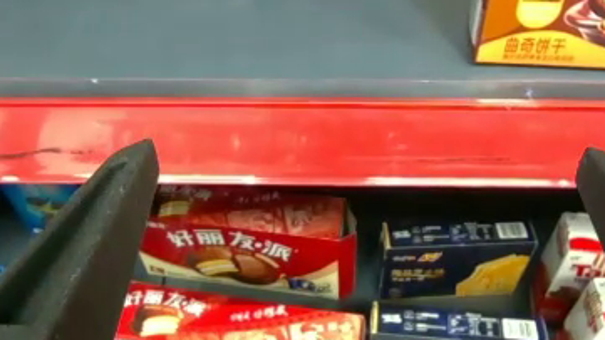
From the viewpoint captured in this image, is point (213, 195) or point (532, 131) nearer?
point (532, 131)

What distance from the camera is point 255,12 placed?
298 mm

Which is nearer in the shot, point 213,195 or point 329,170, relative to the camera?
point 329,170

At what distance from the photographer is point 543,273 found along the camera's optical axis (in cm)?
57.4

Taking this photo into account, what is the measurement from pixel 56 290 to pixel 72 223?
0.051 feet

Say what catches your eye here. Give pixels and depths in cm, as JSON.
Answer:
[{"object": "red edge strip", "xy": [300, 143], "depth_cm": 25.7}]

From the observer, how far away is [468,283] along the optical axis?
61.6cm

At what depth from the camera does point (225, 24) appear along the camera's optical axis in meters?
0.291

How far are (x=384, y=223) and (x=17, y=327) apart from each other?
53.9cm

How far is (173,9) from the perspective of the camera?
0.305m

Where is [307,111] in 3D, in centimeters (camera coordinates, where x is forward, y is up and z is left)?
(25.0, 2.7, -0.3)

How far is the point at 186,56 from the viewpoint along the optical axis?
271mm

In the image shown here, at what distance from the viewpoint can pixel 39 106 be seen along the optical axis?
262mm

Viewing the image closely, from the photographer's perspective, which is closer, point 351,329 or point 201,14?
point 201,14

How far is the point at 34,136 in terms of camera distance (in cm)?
26.7

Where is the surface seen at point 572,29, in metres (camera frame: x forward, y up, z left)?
(0.232, 0.061, -0.117)

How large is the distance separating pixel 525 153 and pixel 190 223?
410mm

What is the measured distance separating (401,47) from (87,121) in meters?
0.154
